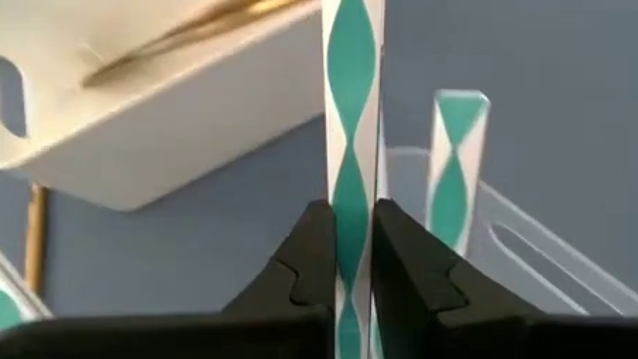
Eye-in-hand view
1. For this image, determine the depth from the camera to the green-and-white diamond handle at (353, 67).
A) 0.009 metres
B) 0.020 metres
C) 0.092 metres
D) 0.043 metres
C
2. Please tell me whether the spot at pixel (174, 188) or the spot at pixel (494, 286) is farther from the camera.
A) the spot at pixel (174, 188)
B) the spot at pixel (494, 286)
A
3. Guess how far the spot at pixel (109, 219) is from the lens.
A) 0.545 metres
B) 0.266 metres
B
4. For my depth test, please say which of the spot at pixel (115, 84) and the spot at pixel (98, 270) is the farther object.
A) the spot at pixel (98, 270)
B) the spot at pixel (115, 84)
B
